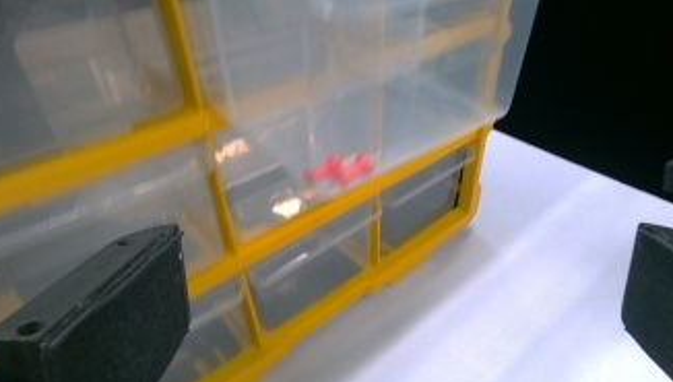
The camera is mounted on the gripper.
depth at point (x=469, y=360) = 33.6 centimeters
point (x=589, y=102) vs point (x=112, y=52) nearer = point (x=112, y=52)
depth to point (x=362, y=228) = 35.6 centimeters
farther object (point (x=318, y=236) | point (x=155, y=259)) = point (x=318, y=236)
